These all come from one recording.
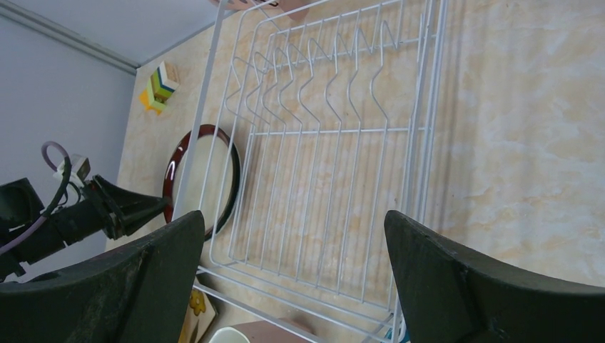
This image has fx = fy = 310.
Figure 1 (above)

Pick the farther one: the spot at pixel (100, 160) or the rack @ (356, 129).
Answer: the spot at pixel (100, 160)
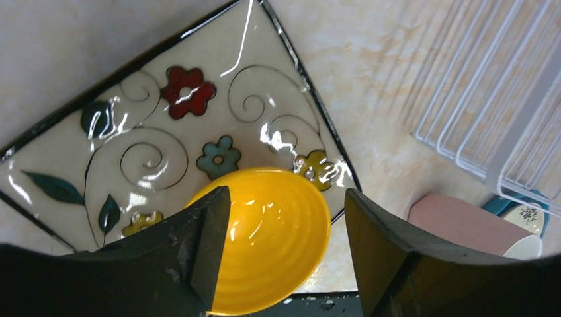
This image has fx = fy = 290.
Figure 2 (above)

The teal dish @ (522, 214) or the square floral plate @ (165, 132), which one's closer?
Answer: the square floral plate
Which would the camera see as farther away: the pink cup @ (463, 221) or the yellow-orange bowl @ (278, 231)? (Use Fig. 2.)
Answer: the pink cup
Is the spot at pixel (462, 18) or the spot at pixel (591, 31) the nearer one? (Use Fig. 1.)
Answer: the spot at pixel (591, 31)
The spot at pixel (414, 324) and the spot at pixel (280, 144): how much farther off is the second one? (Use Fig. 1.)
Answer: approx. 36.7 cm
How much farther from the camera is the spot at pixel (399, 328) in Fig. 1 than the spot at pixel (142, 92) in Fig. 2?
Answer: 13.7 cm
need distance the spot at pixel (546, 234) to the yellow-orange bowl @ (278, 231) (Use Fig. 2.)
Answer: approx. 59.3 cm
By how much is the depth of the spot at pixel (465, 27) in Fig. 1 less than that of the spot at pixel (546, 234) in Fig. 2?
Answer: 19.8 cm
